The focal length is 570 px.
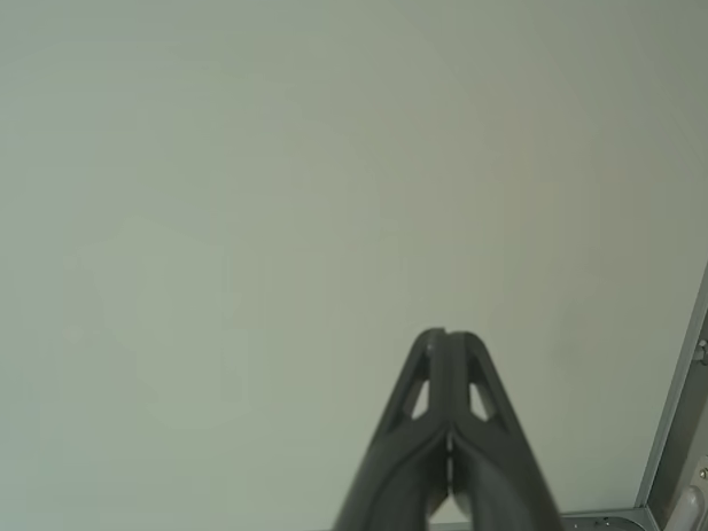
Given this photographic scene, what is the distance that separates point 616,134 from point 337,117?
1.007ft

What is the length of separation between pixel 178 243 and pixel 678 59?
0.583 meters

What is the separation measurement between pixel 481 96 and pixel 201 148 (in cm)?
30.2

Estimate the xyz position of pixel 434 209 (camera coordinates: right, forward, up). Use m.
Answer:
(0.094, 0.650, 0.065)

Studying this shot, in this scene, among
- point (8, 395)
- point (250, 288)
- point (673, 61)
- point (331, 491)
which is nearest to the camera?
point (673, 61)

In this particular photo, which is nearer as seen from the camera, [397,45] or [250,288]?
[397,45]

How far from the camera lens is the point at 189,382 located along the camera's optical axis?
752 mm

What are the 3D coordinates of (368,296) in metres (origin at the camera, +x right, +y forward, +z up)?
(0.020, 0.702, -0.039)

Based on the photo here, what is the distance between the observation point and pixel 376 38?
0.576m

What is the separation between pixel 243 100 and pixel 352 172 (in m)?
0.133

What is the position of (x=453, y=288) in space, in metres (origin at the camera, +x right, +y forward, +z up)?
(0.125, 0.693, -0.029)

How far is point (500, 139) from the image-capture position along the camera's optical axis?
611 millimetres

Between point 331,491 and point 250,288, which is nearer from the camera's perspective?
point 250,288

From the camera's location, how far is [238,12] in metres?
0.573

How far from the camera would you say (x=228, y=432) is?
792mm

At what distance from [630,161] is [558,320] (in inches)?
8.65

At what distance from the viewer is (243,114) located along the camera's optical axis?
2.014ft

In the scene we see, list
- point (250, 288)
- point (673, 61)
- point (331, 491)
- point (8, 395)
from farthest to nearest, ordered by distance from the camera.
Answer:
point (331, 491), point (8, 395), point (250, 288), point (673, 61)

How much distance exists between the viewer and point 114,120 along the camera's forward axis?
0.615 metres

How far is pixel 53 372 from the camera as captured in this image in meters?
0.746

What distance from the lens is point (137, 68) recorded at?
0.596 m

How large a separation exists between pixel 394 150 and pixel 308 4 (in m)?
0.165

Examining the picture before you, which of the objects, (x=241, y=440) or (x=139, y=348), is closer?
(x=139, y=348)
